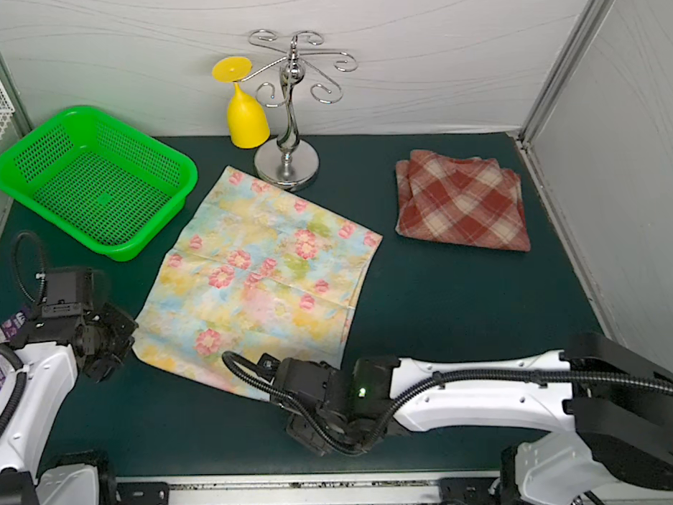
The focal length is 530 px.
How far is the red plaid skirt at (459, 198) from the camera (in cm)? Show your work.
Real size ≈ 26.7 cm
Opposite edges: (394, 190), (524, 207)
Size in pixels = √((524 - 394)² + (207 - 190)²) = 131 px
Depth = focal length · real size / size in pixels = 530 · 26.7 / 131 = 108.0 cm
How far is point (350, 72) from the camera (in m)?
0.969
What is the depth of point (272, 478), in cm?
78.5
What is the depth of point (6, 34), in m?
1.050
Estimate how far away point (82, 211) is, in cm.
109.5
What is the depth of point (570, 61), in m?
1.099
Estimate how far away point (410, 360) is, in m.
0.582
